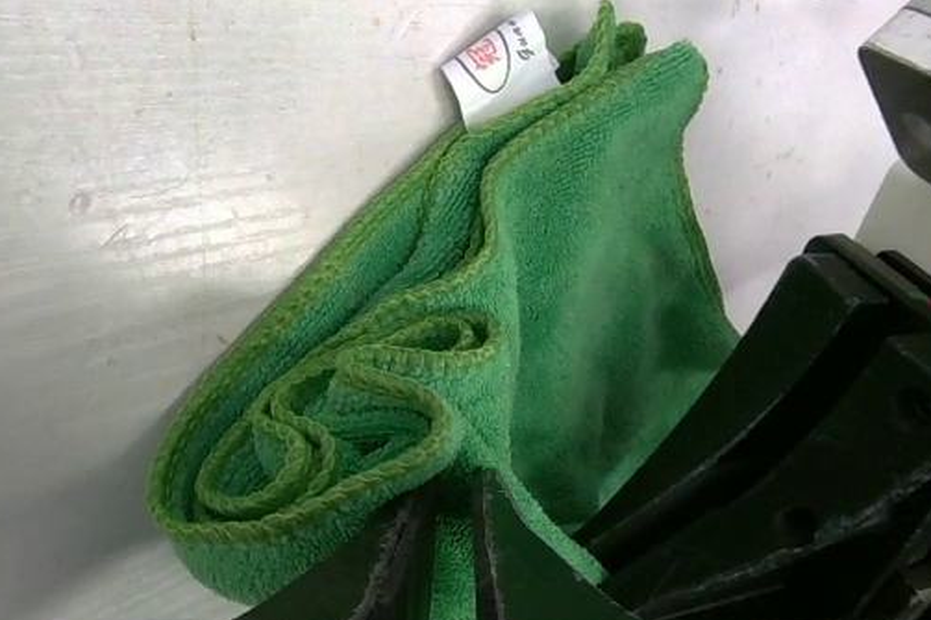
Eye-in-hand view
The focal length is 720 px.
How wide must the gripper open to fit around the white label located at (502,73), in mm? Best guess: 16mm.
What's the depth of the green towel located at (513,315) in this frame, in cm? Maybe 16.0cm.
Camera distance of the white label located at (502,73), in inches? 6.4in or so.
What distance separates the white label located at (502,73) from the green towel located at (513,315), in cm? Best guess: 5.5cm.
